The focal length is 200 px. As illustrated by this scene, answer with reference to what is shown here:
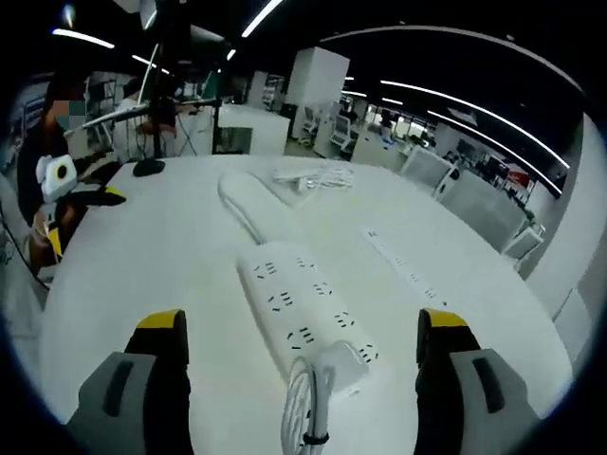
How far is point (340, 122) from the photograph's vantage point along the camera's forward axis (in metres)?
3.112

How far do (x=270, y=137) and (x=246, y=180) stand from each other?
1712 millimetres

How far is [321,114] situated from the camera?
3.499 m

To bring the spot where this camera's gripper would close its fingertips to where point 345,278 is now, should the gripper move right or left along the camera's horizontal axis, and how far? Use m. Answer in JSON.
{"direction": "right", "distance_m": 0.049}

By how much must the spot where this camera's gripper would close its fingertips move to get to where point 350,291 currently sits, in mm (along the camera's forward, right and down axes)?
(123, 52, 30)

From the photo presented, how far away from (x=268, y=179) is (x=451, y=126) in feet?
15.833

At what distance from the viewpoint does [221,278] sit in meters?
0.226

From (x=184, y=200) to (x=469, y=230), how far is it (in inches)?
34.84

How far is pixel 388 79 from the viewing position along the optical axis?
3407mm

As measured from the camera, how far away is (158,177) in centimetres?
39.9

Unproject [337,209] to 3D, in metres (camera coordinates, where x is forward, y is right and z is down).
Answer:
(0.434, 0.076, -0.037)

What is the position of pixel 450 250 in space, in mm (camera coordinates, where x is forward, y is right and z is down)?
(399, 372, 60)

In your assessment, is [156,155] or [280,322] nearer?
[280,322]

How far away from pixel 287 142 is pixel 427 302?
426.2 centimetres

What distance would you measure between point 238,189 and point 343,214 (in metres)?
0.234

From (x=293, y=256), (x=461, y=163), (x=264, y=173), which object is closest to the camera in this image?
(x=293, y=256)

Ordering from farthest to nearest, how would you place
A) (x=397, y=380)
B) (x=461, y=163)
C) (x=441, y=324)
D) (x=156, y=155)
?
(x=461, y=163) > (x=156, y=155) > (x=397, y=380) > (x=441, y=324)

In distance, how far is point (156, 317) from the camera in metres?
0.081

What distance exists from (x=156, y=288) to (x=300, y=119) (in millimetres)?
4557

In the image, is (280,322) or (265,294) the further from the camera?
(265,294)

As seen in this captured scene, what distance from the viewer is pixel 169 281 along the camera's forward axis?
7.85 inches

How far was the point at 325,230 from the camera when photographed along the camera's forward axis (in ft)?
1.171

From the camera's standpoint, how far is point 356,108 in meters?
4.185

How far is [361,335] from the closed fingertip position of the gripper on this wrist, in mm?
83

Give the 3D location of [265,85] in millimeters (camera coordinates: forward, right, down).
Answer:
(4374, -998, -3801)

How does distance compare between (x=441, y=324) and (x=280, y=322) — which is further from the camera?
(x=280, y=322)

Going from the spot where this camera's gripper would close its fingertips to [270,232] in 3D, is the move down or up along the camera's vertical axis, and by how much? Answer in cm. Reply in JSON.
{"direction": "up", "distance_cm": 4.6}
